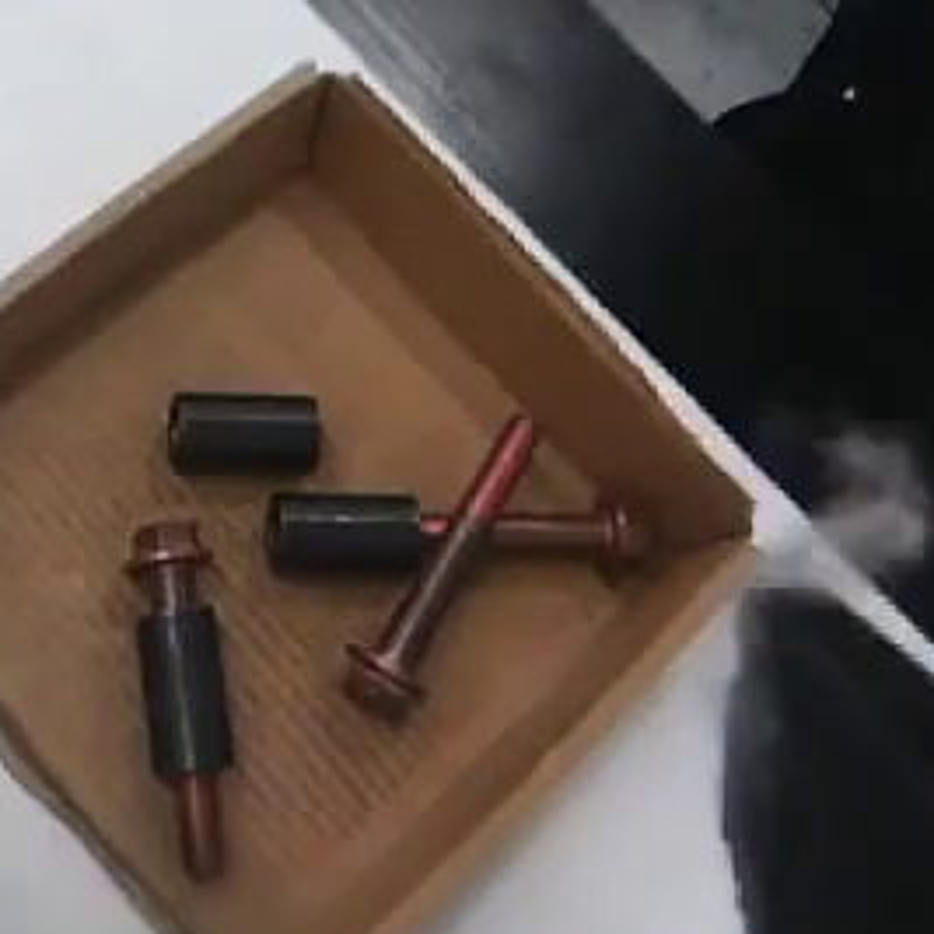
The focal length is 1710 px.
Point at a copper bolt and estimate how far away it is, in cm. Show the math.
Position in the image: (383, 673)
Edge pixels: (367, 709), (489, 446)
Apparent size = sqrt((489 - 367)^2 + (709 - 446)^2) = 290 px
Actual size: about 6.8 cm
Depth = focal length * actual size / apparent size = 1710 * 6.8 / 290 = 40.1 cm
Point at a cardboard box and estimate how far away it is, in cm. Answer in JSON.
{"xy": [302, 253], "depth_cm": 44.5}
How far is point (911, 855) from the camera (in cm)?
9.1
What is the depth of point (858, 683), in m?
0.100
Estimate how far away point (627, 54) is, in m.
0.497
